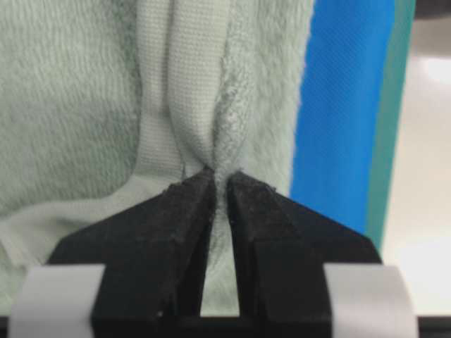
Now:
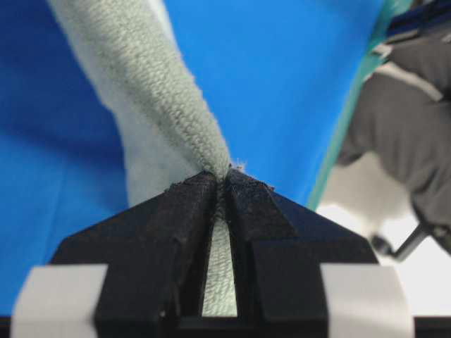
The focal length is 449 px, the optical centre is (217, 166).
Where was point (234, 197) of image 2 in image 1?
on the gripper
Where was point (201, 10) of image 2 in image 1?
out of view
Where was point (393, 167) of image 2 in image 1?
out of view
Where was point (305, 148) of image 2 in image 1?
out of view
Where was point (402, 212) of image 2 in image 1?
out of view
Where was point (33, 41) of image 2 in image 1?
out of view
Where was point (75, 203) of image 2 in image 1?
out of view
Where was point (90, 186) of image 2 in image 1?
out of view
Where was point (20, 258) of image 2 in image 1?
out of view
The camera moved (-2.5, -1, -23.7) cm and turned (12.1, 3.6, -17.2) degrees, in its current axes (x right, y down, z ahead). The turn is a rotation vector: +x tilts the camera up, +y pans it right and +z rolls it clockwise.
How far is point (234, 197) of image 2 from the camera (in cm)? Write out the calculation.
Same point in image 1: it moves with the camera, so can't triangulate
Depth by eye ≈ 12.6 cm
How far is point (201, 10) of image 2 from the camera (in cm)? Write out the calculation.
Same point in image 1: out of view, so can't triangulate
Depth by eye ≈ 36.7 cm
